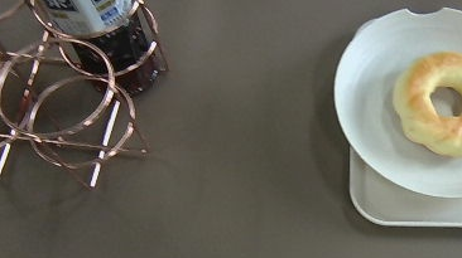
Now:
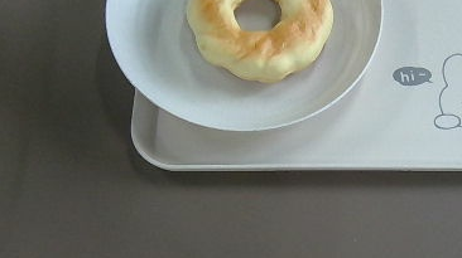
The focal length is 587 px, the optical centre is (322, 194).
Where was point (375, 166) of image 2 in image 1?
out of view
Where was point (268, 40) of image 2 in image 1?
out of view
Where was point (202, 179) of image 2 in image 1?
[405, 232]
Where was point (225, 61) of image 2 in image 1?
[428, 140]
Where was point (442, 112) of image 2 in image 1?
out of view
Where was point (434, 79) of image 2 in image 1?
out of view
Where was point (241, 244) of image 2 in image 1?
out of view
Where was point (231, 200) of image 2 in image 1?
[429, 250]
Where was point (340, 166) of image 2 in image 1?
out of view
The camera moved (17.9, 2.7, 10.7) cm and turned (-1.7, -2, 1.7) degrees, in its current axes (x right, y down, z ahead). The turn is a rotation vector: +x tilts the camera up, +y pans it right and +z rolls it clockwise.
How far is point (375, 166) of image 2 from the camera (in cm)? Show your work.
Match in image 1: out of view, so can't triangulate
Depth ≈ 41.0 cm
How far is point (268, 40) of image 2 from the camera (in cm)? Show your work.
Match in image 1: out of view, so can't triangulate
Depth ≈ 41.2 cm
